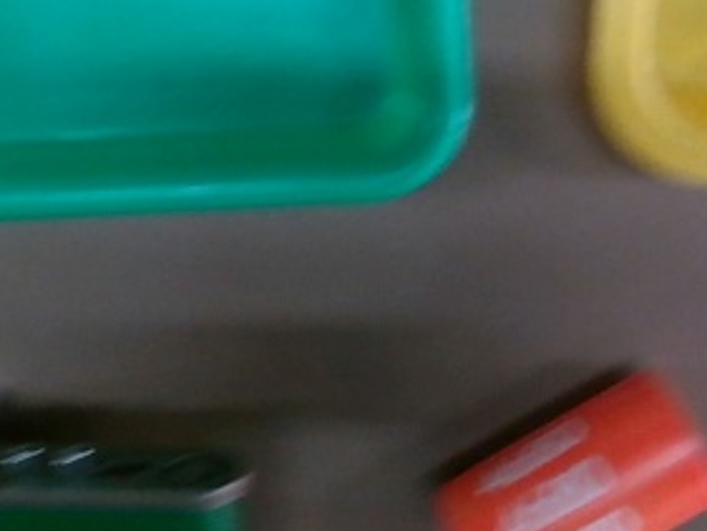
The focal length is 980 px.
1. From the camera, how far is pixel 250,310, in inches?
12.5 in.
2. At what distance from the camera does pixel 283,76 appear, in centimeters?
29.7 cm.
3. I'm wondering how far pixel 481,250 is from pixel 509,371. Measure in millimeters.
43 mm.
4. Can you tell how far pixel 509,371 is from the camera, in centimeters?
32.8 cm.
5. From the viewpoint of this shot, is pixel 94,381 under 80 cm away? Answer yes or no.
Yes.
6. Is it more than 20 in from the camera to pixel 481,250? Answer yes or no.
No.
